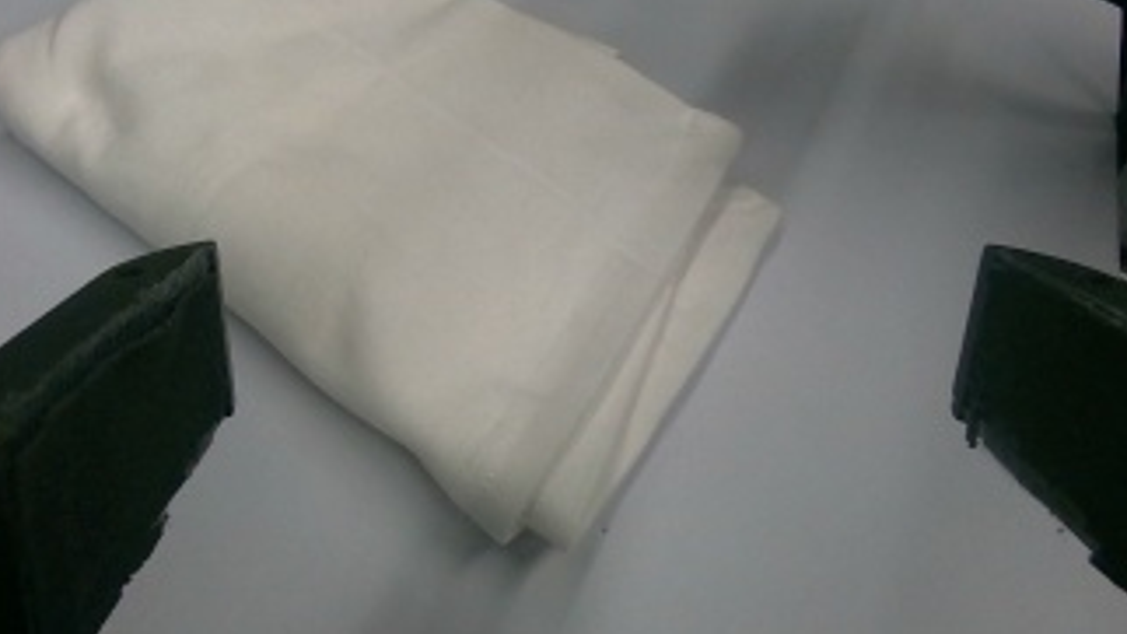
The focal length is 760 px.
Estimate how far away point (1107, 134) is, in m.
0.328
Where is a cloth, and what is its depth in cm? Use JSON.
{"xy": [379, 176], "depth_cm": 20.8}
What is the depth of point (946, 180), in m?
0.289
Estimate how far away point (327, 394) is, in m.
0.183
